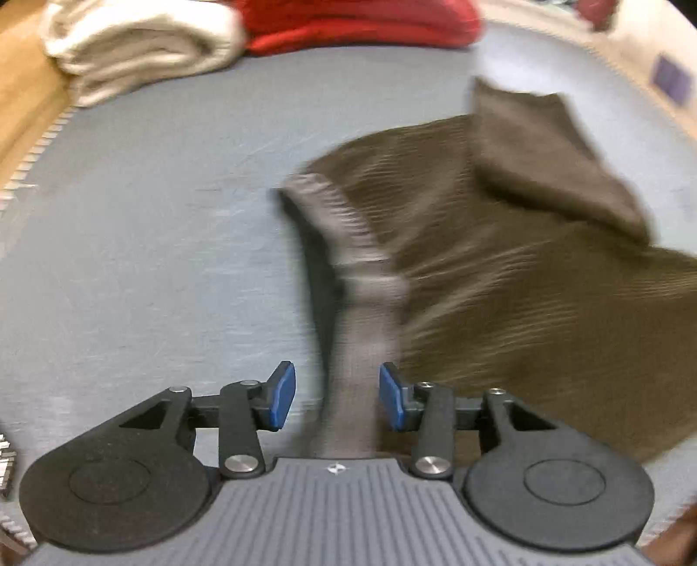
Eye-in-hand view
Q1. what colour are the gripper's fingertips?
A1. blue

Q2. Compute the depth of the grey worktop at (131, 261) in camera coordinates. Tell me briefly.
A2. Its depth is about 30.9 cm.

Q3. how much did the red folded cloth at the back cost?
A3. can't tell from the photo

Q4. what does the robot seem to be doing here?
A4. It looks like it's handling or folding a piece of clothing on a table.

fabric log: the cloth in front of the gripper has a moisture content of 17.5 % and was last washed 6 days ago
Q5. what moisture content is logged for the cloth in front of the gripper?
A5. Its logged moisture content is 17.5 %.

